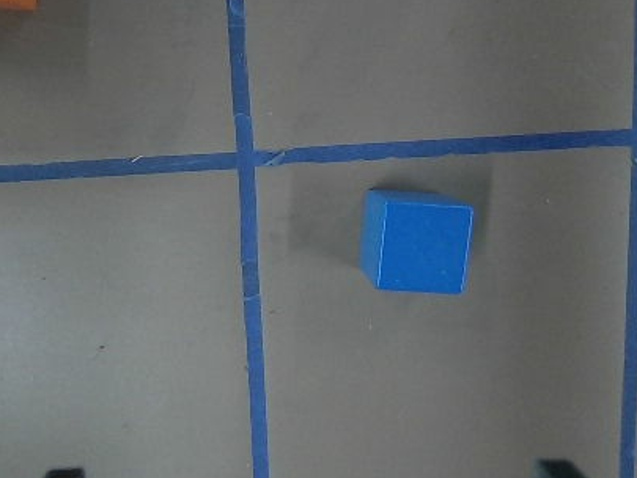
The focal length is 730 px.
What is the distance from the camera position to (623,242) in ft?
1.520

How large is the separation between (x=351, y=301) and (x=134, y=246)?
0.136m

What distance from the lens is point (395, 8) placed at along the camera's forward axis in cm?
41.8

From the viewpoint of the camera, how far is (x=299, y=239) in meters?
0.438

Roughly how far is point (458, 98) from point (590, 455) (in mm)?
247

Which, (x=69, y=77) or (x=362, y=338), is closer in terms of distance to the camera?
(x=69, y=77)

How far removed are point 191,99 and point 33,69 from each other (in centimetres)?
9.1

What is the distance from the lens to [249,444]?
1.508 ft

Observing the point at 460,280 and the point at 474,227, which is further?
the point at 474,227

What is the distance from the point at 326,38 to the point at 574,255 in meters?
0.202

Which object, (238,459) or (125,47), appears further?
(238,459)

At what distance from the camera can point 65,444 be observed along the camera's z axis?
1.461 ft

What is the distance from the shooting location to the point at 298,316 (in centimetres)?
44.7

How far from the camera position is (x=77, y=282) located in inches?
16.80

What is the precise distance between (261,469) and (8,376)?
0.167 meters

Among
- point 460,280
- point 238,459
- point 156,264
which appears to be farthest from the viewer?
point 238,459

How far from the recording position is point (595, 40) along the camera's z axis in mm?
436

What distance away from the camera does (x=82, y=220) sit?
0.420m

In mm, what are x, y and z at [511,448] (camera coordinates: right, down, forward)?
(123, 134, 482)

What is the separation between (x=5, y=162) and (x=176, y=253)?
113mm

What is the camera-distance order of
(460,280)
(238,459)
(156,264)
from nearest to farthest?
(460,280) < (156,264) < (238,459)

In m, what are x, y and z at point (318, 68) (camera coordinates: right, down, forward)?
(0.000, -0.099, 0.419)

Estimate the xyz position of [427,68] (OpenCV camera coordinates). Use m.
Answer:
(0.063, -0.100, 0.427)
